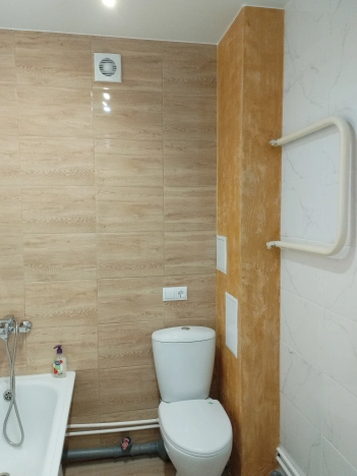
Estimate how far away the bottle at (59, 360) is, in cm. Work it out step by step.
Endpoints: (59, 344), (59, 377)
True size ~ 18.6 cm
Apparent size = 377 - 344 = 33 px
Focal length ~ 360 px
Depth = focal length * true size / apparent size = 360 * 18.6 / 33 = 202.9 cm
